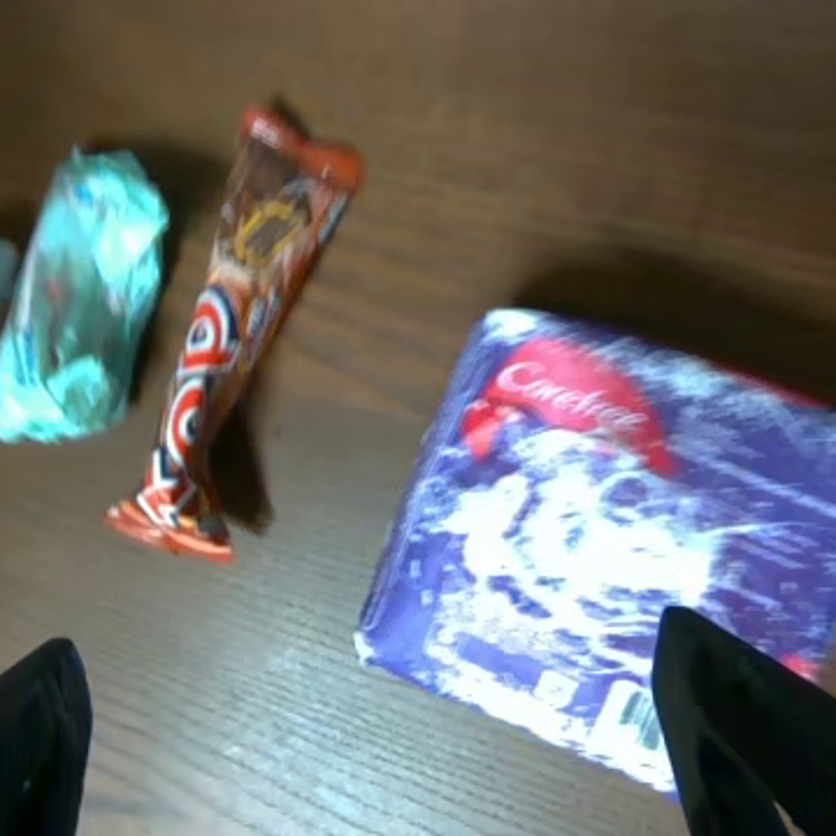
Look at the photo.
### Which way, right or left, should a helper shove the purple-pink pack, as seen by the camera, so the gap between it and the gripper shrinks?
Left.

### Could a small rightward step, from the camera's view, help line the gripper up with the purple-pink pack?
Yes.

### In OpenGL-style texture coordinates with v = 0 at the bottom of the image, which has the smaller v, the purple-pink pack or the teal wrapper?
The purple-pink pack.

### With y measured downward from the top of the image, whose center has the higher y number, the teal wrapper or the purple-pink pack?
The purple-pink pack.

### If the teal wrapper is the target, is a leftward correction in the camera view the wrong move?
No.

